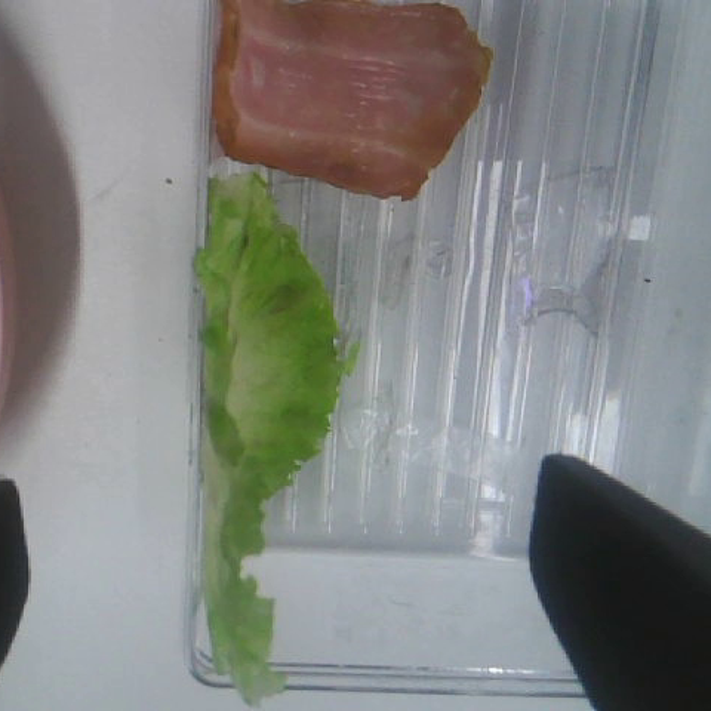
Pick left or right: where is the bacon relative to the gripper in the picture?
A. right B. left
A. right
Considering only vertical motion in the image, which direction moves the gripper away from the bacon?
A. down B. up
A. down
